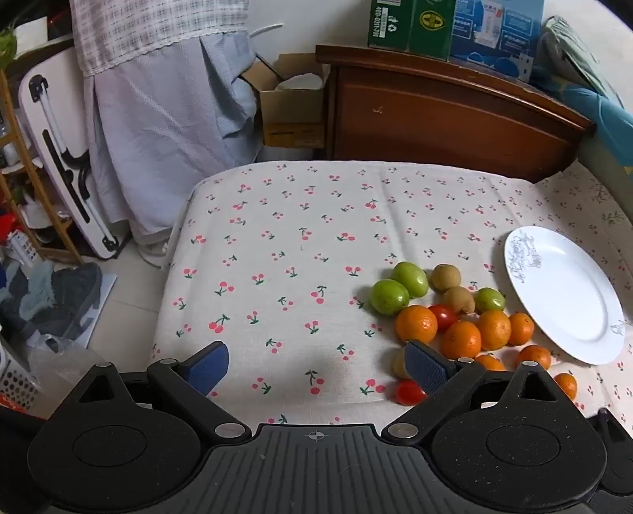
Where along the depth axis is the point at (280, 139), counting from the camera?
[a] 0.296m
[b] 0.575m
Answer:
[b]
Tell me how much more distant the point at (427, 58) is than the point at (415, 297).
[a] 0.110m
[b] 0.057m
[c] 0.418m
[d] 0.215m
Answer:
[b]
Estimate the distance between the camera and the point at (143, 214).
[a] 0.995m
[b] 0.528m
Answer:
[b]
what is distance of the point at (377, 53) to the camera
[a] 0.541m
[b] 0.309m
Answer:
[b]
What's the range from the camera to the point at (101, 380)?
[a] 0.308m
[b] 0.073m
[c] 0.150m
Answer:
[b]
What is the distance between the camera and the point at (455, 344)?
[a] 0.070m
[b] 0.200m
[c] 0.118m
[d] 0.041m
Answer:
[b]
For the log: distance between the point at (455, 344) and the point at (280, 139)?
[a] 0.933m
[b] 0.534m
Answer:
[b]
